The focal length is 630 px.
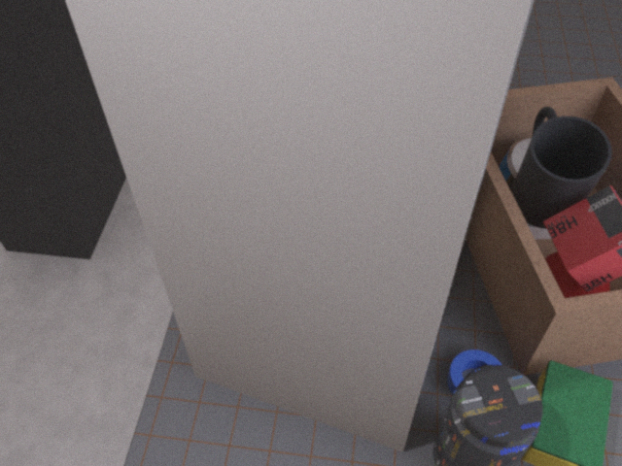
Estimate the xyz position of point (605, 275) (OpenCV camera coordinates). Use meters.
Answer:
(0.278, 0.040, 0.592)

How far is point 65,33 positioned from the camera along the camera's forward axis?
1607 mm

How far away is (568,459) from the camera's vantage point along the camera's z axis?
0.55 meters

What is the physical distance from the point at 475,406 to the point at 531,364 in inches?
6.59

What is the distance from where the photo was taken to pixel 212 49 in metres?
0.30

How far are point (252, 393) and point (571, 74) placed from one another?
2.254 feet

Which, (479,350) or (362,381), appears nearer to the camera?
(362,381)

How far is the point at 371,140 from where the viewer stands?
0.31 metres

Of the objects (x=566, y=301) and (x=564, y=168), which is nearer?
(x=566, y=301)

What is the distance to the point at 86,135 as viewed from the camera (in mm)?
1772

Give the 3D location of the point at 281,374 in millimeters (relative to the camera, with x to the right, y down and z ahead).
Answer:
(-26, 126, 561)

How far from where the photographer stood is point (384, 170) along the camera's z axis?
323mm

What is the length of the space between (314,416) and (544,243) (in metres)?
0.35

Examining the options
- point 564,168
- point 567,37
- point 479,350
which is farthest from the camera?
point 567,37

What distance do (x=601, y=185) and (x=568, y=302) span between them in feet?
0.96

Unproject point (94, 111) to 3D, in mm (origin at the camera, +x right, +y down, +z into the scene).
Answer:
(-624, -352, 1811)

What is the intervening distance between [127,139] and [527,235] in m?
0.39

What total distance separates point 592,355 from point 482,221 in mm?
175

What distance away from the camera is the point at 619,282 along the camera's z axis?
2.318 ft

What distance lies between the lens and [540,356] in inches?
24.05

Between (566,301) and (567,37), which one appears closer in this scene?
(566,301)

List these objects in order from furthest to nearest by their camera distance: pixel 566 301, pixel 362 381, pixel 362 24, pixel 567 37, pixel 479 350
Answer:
pixel 567 37
pixel 479 350
pixel 566 301
pixel 362 381
pixel 362 24

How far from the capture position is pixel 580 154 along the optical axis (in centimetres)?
66.1
